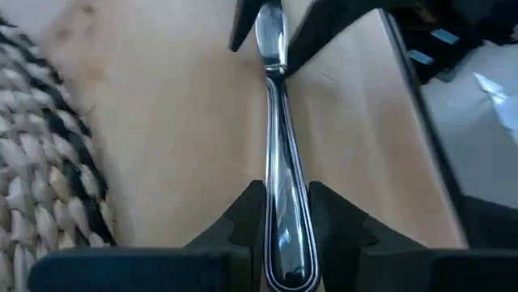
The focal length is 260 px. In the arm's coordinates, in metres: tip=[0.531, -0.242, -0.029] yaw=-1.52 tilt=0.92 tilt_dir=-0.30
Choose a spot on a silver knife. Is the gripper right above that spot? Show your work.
Silver knife: pixel (276, 146)
Going straight down, the gripper lands at: (285, 193)
Gap right in the image ≈ -0.006 m
Gap up in the image ≈ 0.018 m
Image right, in the arm's axes = (cos(yaw), sin(yaw)) = (cos(-1.52), sin(-1.52)) = (0.051, -0.999)
Image up, in the arm's axes = (-sin(yaw), cos(yaw)) = (0.999, 0.051)
Move = gap right × image right + gap up × image up = -0.006 × (0.051, -0.999) + 0.018 × (0.999, 0.051) = (0.018, 0.007) m
Goal = tip + move = (0.531, -0.242) + (0.018, 0.007) = (0.549, -0.235) m
Length of the move = √(0.018² + 0.007²) = 0.019 m
Lined up (within 0.02 m)? 0.019 < 0.02, so yes
